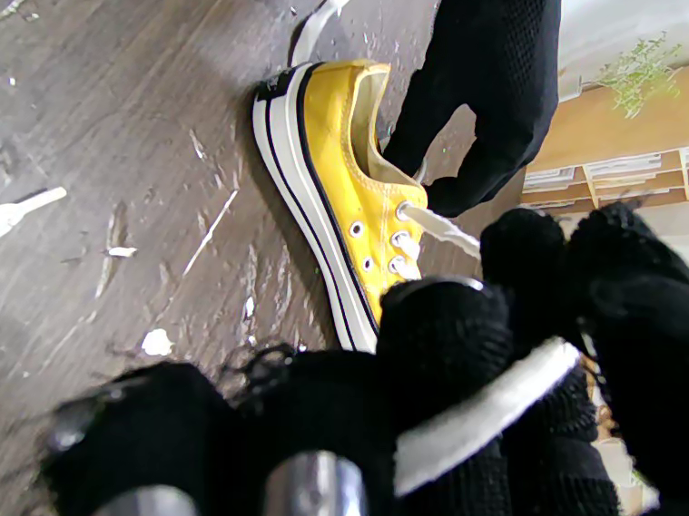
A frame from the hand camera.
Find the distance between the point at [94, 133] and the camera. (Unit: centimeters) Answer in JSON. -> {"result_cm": 20.5}
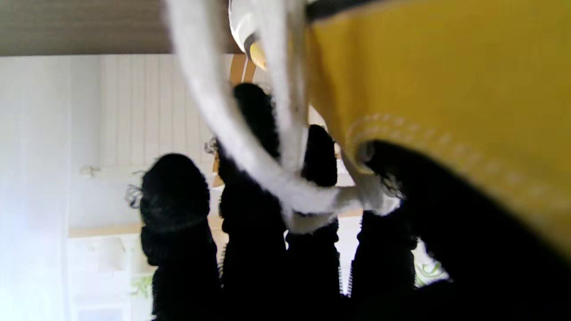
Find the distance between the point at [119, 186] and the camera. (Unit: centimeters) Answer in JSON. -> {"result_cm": 23.6}
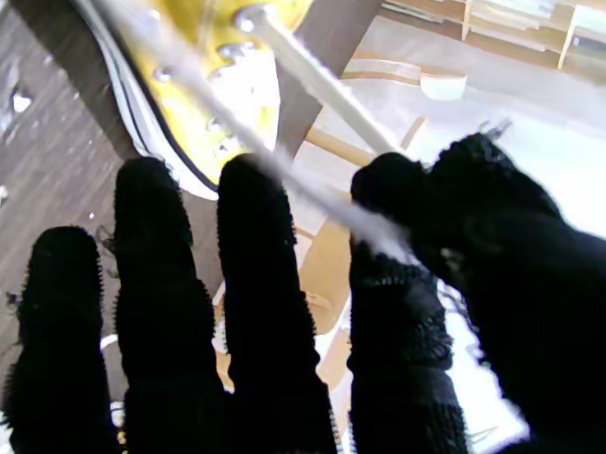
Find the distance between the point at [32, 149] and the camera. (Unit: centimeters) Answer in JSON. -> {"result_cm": 15.5}
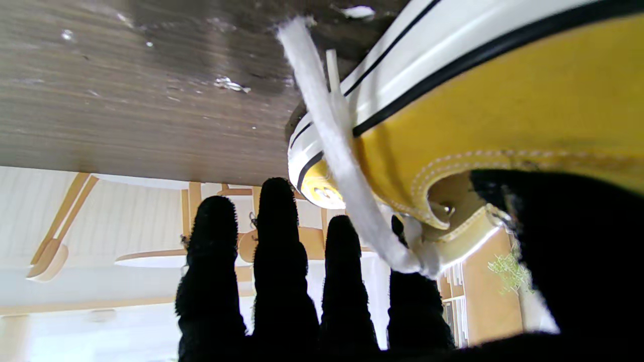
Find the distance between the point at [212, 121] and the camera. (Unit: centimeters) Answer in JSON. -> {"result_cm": 15.6}
